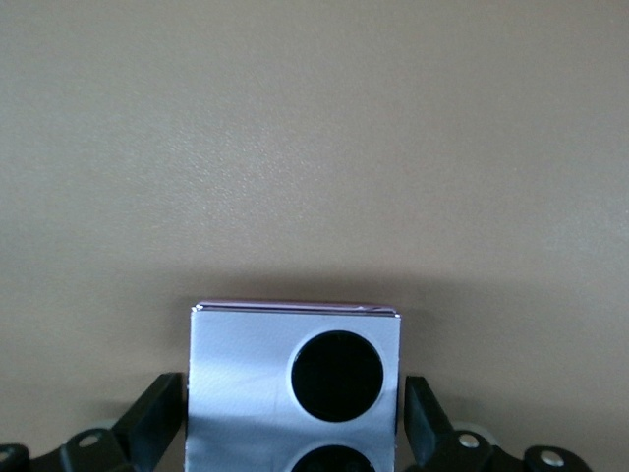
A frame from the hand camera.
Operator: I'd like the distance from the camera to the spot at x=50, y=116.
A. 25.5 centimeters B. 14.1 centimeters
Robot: B.
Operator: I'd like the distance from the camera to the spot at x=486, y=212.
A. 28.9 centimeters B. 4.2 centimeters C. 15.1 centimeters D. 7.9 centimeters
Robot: C.
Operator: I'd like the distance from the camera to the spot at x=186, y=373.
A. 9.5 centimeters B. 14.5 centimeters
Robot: B.
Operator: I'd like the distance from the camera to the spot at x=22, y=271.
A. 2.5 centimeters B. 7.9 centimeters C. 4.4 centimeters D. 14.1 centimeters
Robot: D.
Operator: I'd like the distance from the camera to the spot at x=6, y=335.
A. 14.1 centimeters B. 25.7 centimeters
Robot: A.
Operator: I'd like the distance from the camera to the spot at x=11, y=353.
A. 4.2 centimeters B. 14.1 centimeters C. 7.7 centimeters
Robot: B.
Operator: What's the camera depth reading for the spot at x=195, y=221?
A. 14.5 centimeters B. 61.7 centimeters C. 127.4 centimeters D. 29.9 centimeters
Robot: A.
